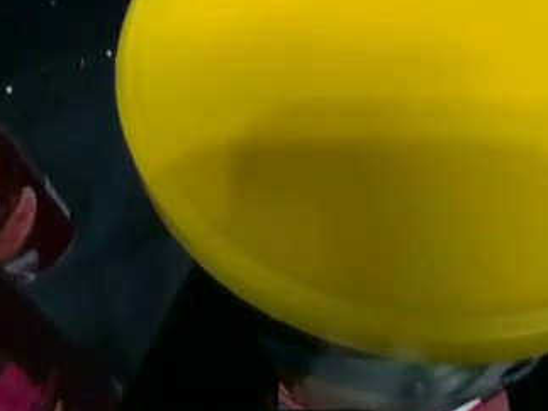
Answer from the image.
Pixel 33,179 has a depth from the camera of 34.3 centimetres.
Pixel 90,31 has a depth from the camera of 42.3 centimetres.
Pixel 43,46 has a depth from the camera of 41.6 centimetres.
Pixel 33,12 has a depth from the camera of 39.8 centimetres.
